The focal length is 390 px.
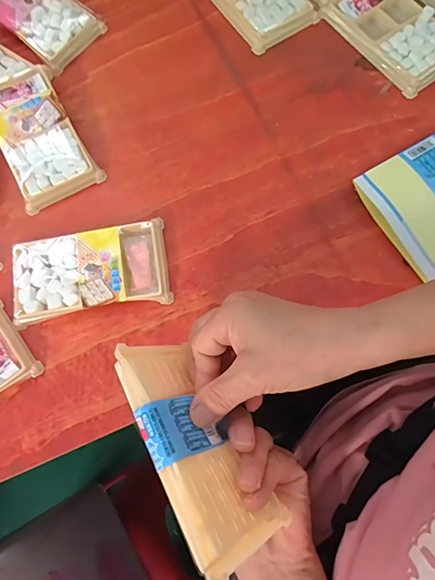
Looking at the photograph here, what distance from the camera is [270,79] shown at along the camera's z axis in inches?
15.34

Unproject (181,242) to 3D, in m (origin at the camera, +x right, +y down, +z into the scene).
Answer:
(-0.033, -0.042, 0.351)

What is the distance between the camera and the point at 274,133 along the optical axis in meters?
0.376

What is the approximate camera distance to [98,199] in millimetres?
365

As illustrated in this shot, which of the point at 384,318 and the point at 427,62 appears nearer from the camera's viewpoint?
the point at 384,318

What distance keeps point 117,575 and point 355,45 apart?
64.1 centimetres

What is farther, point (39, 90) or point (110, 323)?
point (39, 90)

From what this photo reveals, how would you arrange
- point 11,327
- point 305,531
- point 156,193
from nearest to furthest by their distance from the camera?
point 305,531 → point 11,327 → point 156,193

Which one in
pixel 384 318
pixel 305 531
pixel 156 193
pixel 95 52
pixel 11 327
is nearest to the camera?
pixel 384 318

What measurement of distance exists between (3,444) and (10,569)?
0.114 meters

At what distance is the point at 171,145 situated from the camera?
1.238 ft

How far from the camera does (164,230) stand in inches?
13.90

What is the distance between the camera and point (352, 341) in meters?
0.219

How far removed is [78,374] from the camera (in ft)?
1.063

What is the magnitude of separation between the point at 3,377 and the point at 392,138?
1.341ft

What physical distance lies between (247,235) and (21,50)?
311 mm

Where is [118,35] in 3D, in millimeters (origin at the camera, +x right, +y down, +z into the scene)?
(-107, -272, 414)

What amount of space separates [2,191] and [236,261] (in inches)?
9.22

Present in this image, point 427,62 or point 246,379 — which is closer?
point 246,379

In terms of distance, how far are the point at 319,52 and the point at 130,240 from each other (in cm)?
27.6

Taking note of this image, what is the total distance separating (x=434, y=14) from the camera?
38.4 centimetres

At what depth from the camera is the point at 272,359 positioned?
22.3cm

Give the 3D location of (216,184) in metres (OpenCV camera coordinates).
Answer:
(-0.002, -0.099, 0.364)
